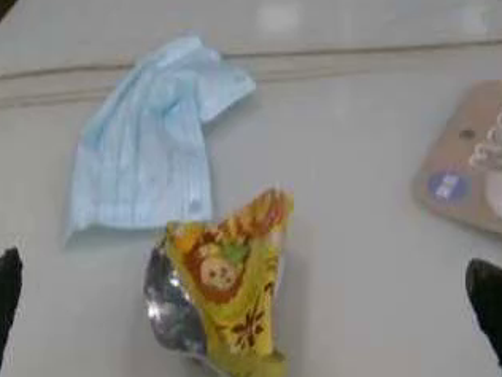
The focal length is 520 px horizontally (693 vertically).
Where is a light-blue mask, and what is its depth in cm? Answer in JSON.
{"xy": [140, 177], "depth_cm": 31.1}
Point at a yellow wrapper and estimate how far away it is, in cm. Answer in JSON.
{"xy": [226, 261], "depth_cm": 25.0}
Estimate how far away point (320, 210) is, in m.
0.287
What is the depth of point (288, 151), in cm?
31.9
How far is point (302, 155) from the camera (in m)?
0.316
